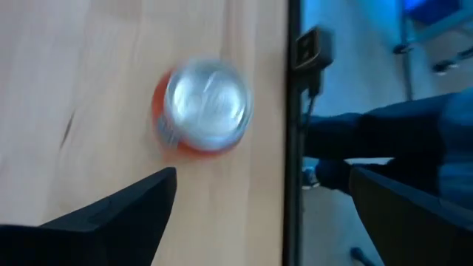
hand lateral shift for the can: 0.032 meters to the left.
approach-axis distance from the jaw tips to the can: 0.046 meters.
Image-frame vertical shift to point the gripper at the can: Up.
